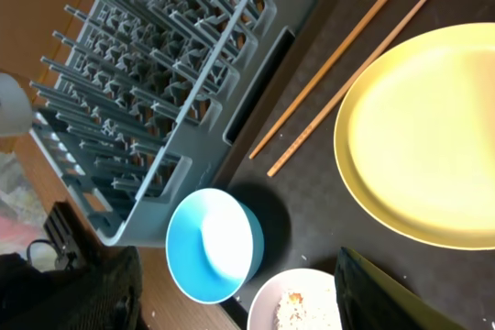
Along the gripper's pointing direction, the yellow plate at 434,123 lies ahead of the fingertips by 7.2 inches.
Compared with the fingertips, the yellow plate at 434,123 sits off to the side by 6.9 inches to the right.
The off-center distance of the light blue bowl at 214,235 from the gripper centerline is 1.1 inches to the left.
